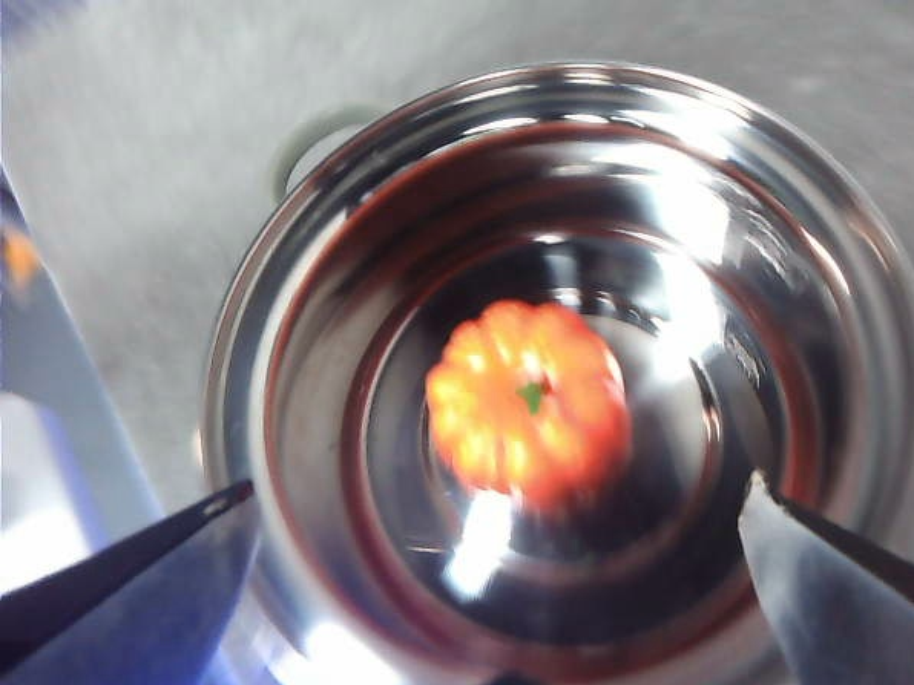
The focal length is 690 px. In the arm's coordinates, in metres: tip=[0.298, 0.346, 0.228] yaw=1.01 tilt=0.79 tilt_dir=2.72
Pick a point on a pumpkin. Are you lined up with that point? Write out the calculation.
Pumpkin: pixel (529, 403)
Where the gripper would land if lowered vertically: (554, 586)
Gap right in the image ~ -0.005 m
Gap up in the image ~ 0.063 m
Image right, in the arm's axes = (cos(yaw), sin(yaw)) = (cos(1.01), sin(1.01)) = (0.532, 0.847)
Image up, in the arm's axes = (-sin(yaw), cos(yaw)) = (-0.847, 0.532)
Move = gap right * image right + gap up * image up = -0.005 * (0.532, 0.847) + 0.063 * (-0.847, 0.532) = (-0.056, 0.029) m
Goal = tip + move = (0.298, 0.346) + (-0.056, 0.029) = (0.242, 0.375) m
Distance to move = sqrt((-0.056)**2 + 0.029**2) = 0.063 m
Lined up (within 0.02 m)? 0.063 >= 0.02, so no
